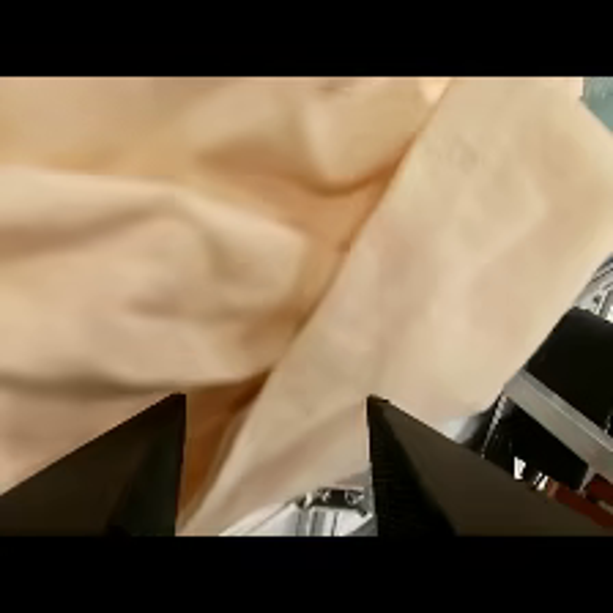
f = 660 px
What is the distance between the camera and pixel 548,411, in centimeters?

47.0 centimeters

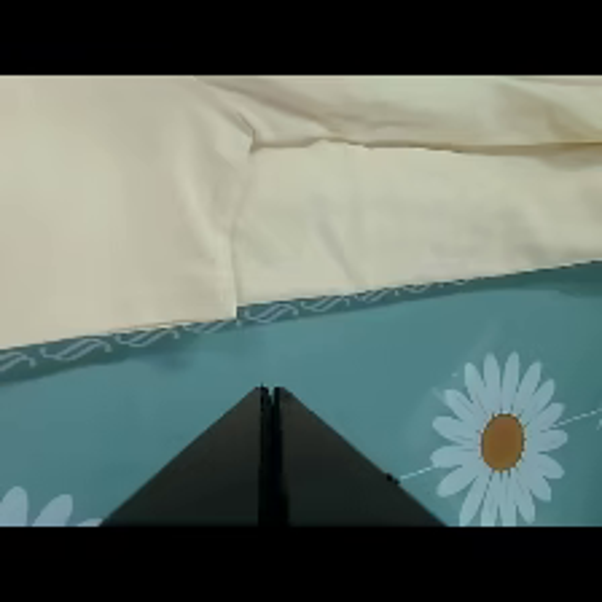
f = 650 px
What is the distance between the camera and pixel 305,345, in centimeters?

36.7 centimeters

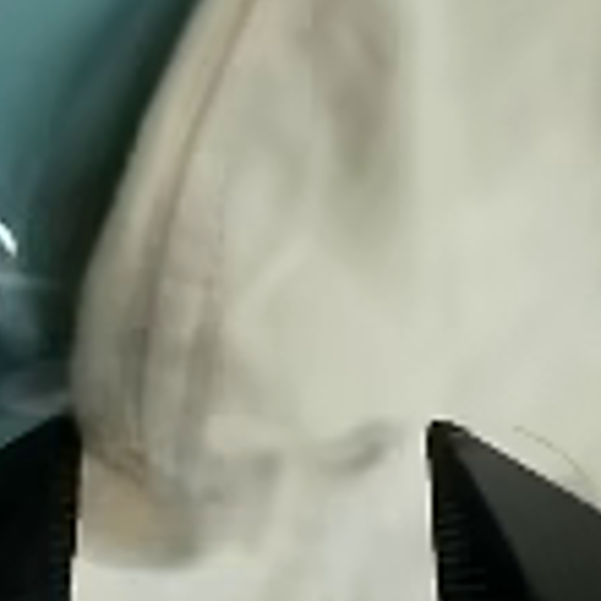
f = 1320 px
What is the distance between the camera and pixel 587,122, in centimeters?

22.3 centimeters

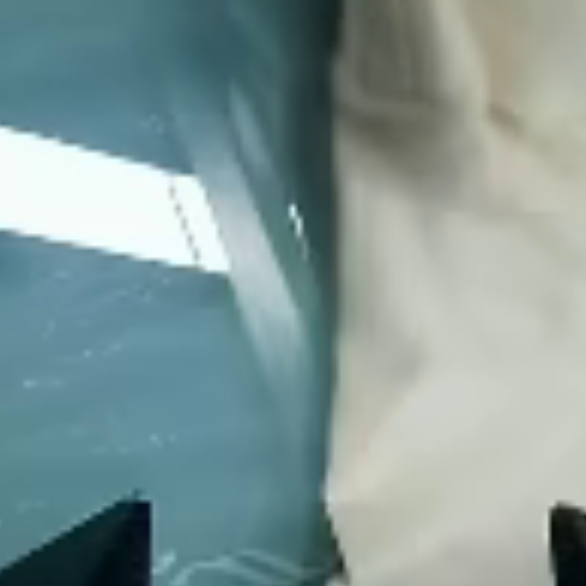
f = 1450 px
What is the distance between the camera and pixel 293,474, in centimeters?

25.1 centimeters

